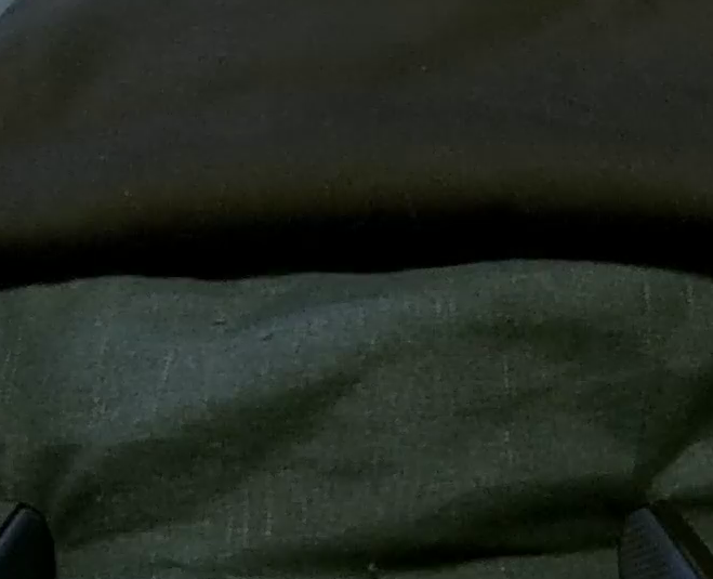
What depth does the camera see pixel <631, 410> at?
10.1 cm.
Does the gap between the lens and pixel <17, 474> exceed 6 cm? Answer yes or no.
yes
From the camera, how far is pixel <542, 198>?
11.0 cm, roughly.
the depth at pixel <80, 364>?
11.2 cm.
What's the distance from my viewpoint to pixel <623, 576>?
About 9.7 cm from the camera.
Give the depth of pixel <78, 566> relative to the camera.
About 9.9 cm from the camera.
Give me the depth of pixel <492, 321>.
Somewhere near 10.5 cm.
